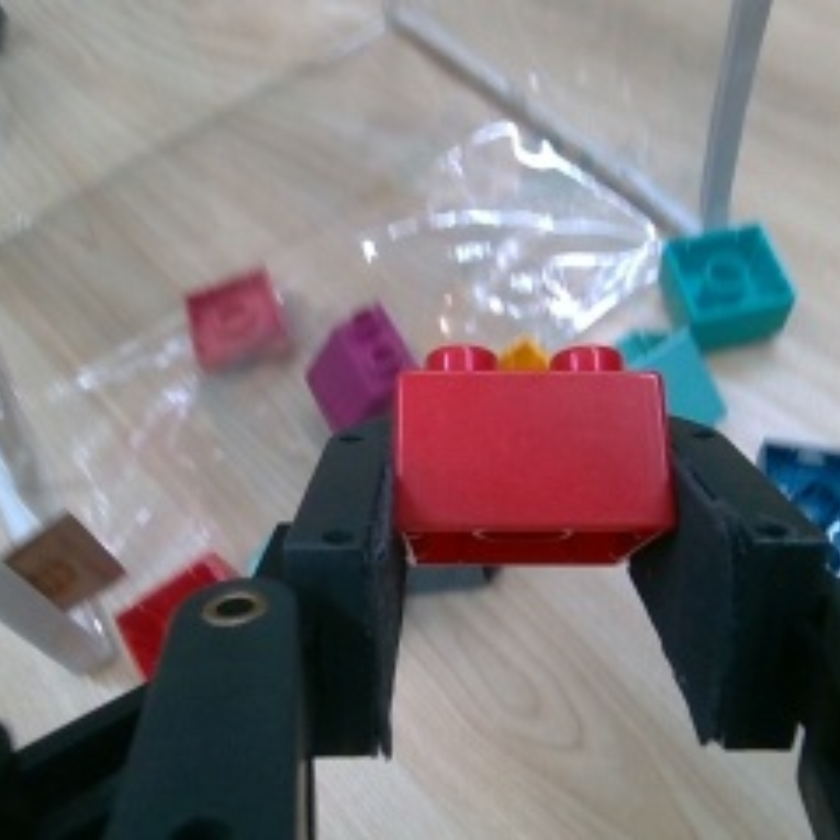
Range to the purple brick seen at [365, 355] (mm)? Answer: 223 millimetres.
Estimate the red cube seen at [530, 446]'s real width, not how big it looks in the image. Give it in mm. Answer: 32 millimetres.
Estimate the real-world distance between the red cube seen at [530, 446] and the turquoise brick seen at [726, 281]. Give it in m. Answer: 0.176 metres.
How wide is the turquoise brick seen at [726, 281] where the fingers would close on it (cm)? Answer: 3.6 centimetres.
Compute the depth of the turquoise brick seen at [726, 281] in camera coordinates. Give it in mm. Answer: 241 millimetres.
